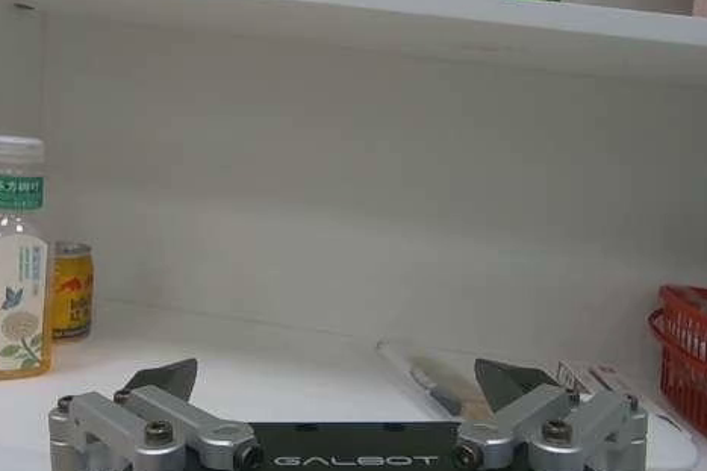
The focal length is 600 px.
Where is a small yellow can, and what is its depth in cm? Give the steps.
Pixel: (70, 293)
Edges: (70, 338), (74, 243)
Size in pixels = sqrt((74 - 70)^2 + (338 - 243)^2) = 95 px
Real size ≈ 9.5 cm
Depth = focal length * real size / size in pixels = 600 * 9.5 / 95 = 60.0 cm
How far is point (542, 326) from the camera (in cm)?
68.2
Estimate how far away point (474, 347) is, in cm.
69.4
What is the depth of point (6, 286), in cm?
48.7
